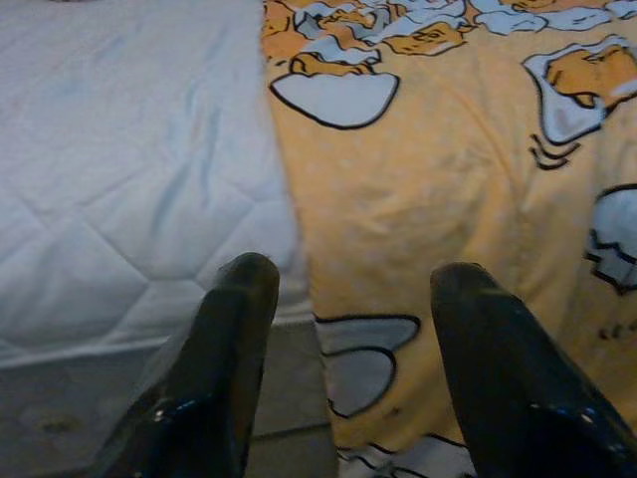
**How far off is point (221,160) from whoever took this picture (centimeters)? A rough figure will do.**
36 cm.

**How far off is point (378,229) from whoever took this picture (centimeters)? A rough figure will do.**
32 cm.

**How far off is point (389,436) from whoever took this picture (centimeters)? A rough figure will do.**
44 cm.

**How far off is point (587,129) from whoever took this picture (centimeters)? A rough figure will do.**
32 cm.

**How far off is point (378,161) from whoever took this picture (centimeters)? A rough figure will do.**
34 cm.

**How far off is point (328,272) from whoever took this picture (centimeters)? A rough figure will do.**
31 cm.

